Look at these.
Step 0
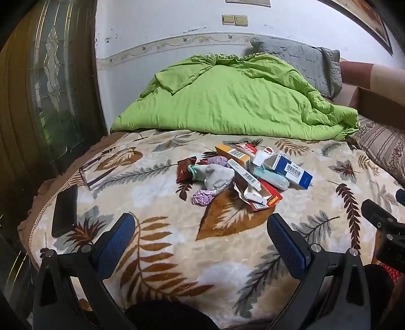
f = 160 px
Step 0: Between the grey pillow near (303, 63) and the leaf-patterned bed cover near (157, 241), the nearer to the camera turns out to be the leaf-patterned bed cover.
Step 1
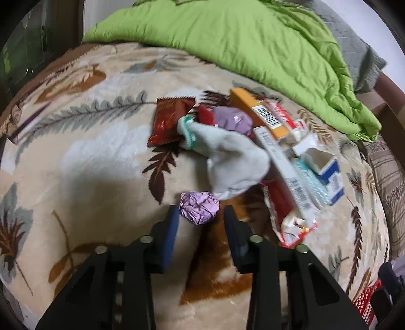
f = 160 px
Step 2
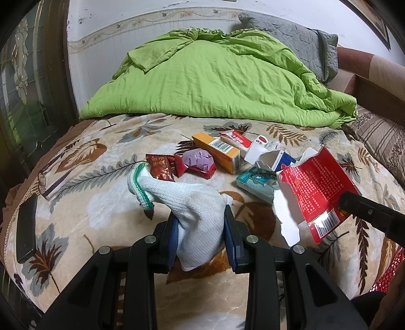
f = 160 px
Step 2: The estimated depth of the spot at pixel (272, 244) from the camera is 16.2 cm.
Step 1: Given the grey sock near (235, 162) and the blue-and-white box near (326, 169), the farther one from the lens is the blue-and-white box.
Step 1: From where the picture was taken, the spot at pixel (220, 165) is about 12.9 cm away.
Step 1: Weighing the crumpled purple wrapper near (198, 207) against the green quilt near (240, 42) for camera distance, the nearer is the crumpled purple wrapper.
